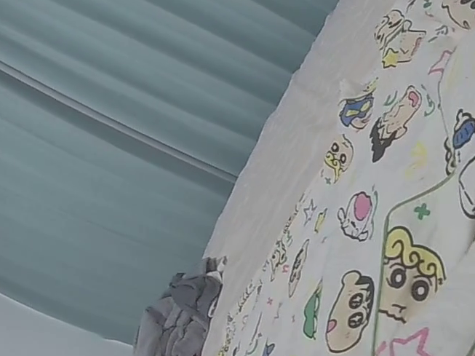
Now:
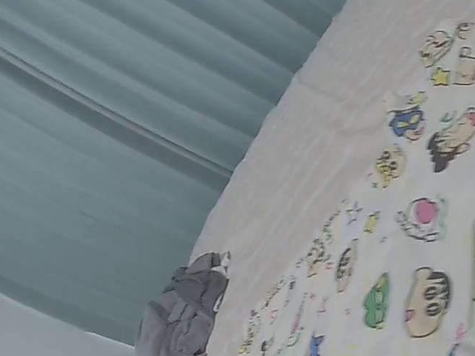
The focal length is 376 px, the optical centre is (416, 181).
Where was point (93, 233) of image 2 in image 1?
[107, 242]
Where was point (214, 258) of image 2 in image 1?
[210, 263]
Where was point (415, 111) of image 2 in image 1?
[368, 98]
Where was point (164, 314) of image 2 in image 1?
[160, 320]
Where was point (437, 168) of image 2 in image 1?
[375, 157]
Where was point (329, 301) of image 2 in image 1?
[282, 306]
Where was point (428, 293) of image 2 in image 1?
[354, 300]
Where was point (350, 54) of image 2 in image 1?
[332, 50]
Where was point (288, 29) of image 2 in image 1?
[288, 32]
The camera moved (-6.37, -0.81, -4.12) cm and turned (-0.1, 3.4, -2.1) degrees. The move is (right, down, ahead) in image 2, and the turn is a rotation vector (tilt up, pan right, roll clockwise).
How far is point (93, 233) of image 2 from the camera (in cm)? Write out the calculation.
Match in image 1: (107, 242)
Lens distortion: too large to triangulate
Depth ~ 159.0 cm
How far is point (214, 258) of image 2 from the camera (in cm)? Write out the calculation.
Match in image 1: (210, 263)
Lens distortion: too large to triangulate
Depth ~ 84.7 cm
